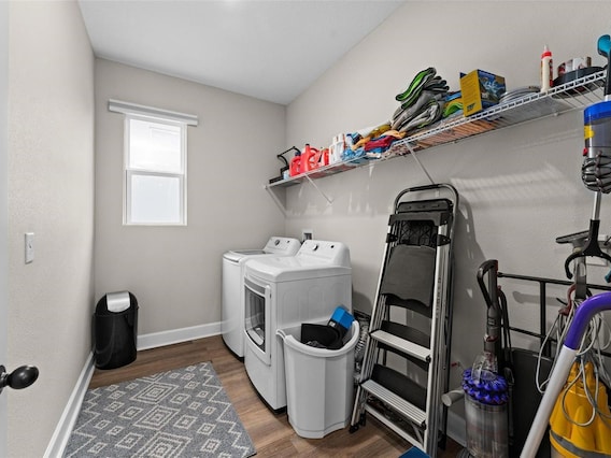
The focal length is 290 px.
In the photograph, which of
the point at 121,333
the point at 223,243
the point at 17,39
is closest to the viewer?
the point at 17,39

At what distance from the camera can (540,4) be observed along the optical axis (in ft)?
4.25

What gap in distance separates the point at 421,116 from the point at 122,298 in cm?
272

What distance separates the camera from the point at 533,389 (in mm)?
1171

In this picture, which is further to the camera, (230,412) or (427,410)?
(230,412)

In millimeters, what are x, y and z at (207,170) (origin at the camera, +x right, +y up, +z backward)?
(-1063, 634, -3136)

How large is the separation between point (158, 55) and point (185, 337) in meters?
2.71

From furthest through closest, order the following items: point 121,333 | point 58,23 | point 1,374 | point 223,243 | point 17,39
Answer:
point 223,243, point 121,333, point 58,23, point 17,39, point 1,374

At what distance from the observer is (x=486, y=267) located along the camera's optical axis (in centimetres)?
122

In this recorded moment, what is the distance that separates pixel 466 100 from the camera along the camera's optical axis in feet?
4.25

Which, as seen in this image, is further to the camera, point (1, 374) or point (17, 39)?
point (17, 39)

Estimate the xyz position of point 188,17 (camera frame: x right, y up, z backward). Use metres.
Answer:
(-0.86, 1.55, -2.14)

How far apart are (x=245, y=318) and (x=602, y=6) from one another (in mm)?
2601

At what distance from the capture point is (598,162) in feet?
2.66

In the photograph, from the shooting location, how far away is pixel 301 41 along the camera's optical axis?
2.39m

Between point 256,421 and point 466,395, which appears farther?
point 256,421

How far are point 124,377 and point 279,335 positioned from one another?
146 cm

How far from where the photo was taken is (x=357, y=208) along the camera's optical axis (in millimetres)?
2378

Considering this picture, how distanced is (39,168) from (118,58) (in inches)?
78.4

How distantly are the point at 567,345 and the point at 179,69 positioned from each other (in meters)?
3.39

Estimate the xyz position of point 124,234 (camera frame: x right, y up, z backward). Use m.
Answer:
(-1.72, -0.06, -2.77)

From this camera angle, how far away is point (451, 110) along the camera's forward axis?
1429 millimetres

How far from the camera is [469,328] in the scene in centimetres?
157
